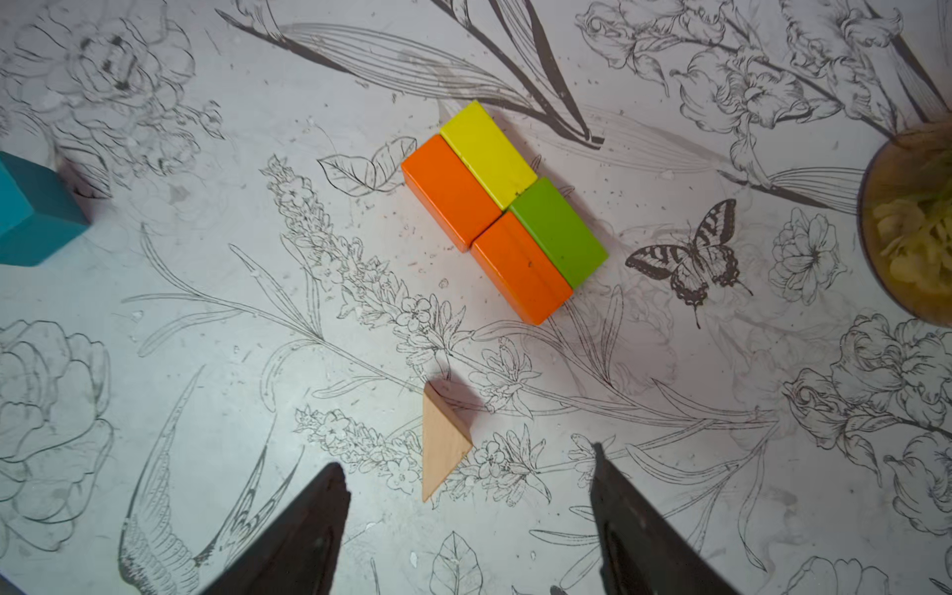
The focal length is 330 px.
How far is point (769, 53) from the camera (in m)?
0.250
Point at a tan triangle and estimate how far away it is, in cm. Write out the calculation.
Position in the image: (447, 443)
Opposite edges: (422, 442), (471, 442)
Size in the image = 471 − 422 = 49 px
Actual size ≈ 2.8 cm
Depth = focal length × actual size / size in the image = 330 × 2.8 / 49 = 18.9 cm
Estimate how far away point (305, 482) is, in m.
0.211
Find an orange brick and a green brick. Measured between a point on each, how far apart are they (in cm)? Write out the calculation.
Orange brick: at (533, 288), depth ≈ 19.7 cm
Green brick: at (547, 215), depth ≈ 20.1 cm
Offset across the image ≈ 4.1 cm
Depth offset = 20.1 − 19.7 = 0.4 cm
Distance = √(offset across the image² + depth offset²) = √(4.1² + 0.4²) = 4.1 cm
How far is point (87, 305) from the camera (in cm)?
20.9
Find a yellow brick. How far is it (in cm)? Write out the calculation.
Position in the image: (471, 133)
Opposite edges: (456, 114), (520, 193)
Size in the image = √((520 − 456)² + (193 − 114)²) = 102 px
Actual size ≈ 5.8 cm
Depth = focal length × actual size / size in the image = 330 × 5.8 / 102 = 18.8 cm
